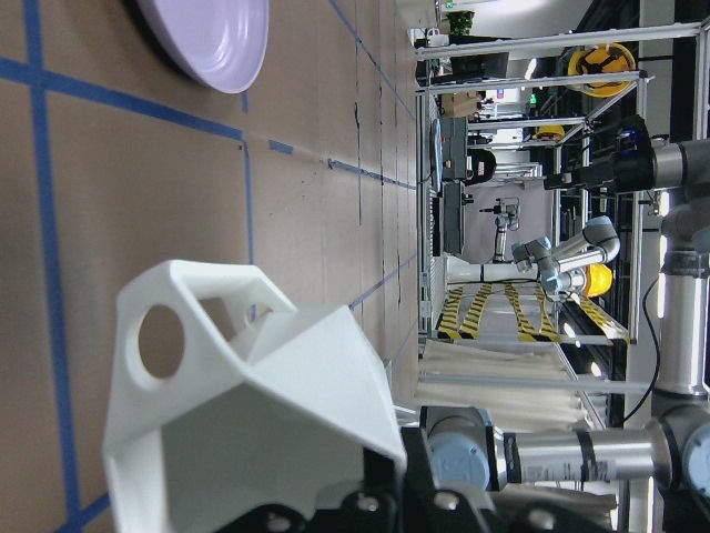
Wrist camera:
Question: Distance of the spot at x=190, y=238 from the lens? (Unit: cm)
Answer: That's 39 cm.

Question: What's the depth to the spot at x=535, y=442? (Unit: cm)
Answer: 90 cm.

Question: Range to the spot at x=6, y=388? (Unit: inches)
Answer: The camera is 9 in from the spot at x=6, y=388.

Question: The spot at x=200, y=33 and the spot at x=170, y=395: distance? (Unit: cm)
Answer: My estimate is 35 cm.

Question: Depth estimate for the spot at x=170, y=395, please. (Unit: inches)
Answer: Estimated at 5 in.

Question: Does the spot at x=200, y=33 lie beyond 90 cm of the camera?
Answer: No

